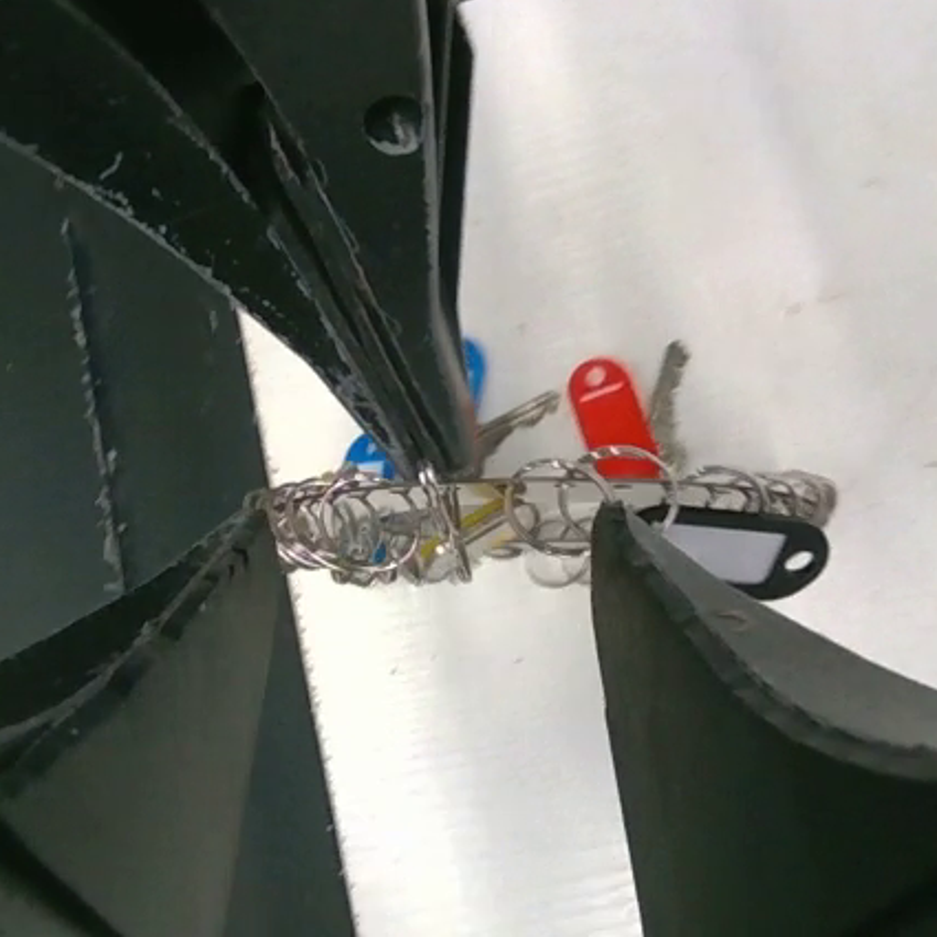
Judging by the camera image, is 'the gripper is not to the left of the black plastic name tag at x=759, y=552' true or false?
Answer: false
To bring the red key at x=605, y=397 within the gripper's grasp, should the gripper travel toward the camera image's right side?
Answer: yes
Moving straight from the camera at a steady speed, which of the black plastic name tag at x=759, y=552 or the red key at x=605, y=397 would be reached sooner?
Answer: the black plastic name tag
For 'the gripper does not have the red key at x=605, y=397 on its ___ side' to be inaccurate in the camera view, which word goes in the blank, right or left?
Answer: right
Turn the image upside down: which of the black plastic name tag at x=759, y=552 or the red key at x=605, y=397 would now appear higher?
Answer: the black plastic name tag
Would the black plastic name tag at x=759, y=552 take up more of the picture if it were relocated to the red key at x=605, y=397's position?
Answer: no
